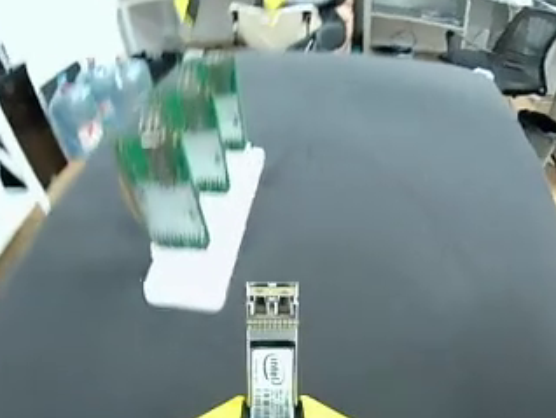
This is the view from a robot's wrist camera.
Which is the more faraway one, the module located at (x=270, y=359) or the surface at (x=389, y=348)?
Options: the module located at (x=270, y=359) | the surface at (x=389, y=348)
the surface at (x=389, y=348)
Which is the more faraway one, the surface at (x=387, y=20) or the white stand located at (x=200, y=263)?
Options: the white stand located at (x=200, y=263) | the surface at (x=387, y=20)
the surface at (x=387, y=20)
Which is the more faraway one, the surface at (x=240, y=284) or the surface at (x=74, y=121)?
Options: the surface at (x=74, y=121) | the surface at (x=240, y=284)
the surface at (x=74, y=121)
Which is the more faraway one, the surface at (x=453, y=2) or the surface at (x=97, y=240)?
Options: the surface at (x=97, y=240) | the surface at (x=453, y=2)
the surface at (x=453, y=2)
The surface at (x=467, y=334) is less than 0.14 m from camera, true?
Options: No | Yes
No
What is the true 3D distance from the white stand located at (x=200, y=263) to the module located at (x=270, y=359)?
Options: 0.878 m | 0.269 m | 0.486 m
0.269 m
